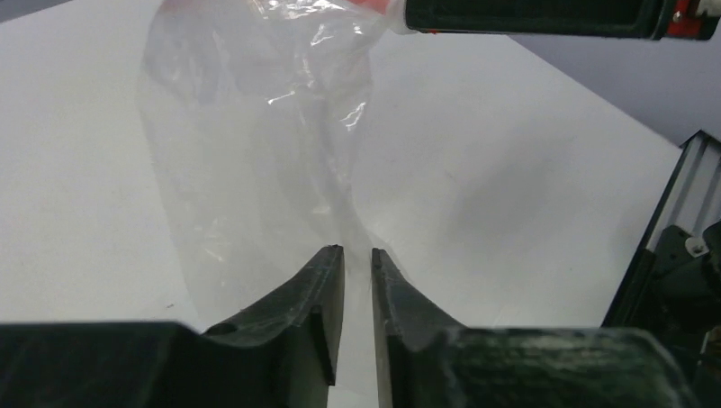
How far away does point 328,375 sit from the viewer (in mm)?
107

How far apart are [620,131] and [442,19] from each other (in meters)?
0.522

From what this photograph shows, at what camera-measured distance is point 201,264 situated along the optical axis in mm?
343

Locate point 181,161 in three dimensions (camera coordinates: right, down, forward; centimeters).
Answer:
(-17.8, -4.2, 39.0)

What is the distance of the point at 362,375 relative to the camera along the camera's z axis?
0.317 meters

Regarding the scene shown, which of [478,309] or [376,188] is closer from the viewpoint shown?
[478,309]

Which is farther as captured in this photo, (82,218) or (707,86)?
(707,86)

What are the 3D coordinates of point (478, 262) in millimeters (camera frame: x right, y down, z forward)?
(119, 59, 391)

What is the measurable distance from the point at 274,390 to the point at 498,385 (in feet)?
0.111

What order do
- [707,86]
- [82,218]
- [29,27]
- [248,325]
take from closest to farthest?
[248,325] → [82,218] → [29,27] → [707,86]

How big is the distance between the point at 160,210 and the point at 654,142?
2.092 feet

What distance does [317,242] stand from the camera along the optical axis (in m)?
0.369

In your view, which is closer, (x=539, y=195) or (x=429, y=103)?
(x=539, y=195)

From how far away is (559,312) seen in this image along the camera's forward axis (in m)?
0.378

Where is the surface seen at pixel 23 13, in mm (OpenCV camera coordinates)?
(-395, -224, 467)

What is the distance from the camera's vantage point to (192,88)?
43.8 centimetres

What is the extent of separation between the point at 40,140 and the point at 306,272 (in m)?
0.404

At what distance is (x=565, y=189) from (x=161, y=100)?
473 mm

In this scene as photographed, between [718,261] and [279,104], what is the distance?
451 mm

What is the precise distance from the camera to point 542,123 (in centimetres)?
51.6

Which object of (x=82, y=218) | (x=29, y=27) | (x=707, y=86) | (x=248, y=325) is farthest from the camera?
(x=707, y=86)

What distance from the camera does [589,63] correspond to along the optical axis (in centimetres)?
58.5

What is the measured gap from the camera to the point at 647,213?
1.534ft
